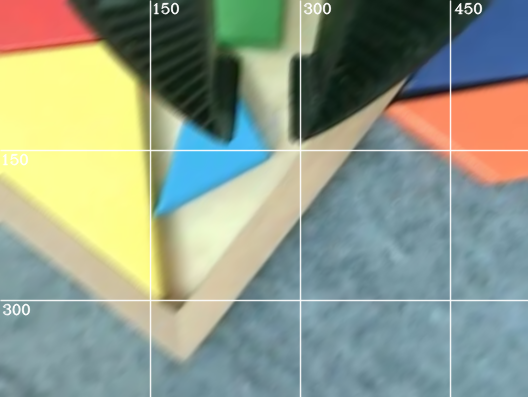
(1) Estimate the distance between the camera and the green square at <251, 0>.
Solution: 13.9 cm
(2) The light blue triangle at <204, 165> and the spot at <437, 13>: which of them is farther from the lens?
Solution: the light blue triangle at <204, 165>
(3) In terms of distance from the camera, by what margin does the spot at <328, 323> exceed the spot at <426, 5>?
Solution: 6.1 cm
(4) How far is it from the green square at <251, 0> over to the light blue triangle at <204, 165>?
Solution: 4.4 cm
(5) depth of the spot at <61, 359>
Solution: 14.5 cm
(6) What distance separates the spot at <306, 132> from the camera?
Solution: 12.1 cm
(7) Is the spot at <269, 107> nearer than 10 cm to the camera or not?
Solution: no
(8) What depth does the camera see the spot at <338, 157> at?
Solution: 14.0 cm
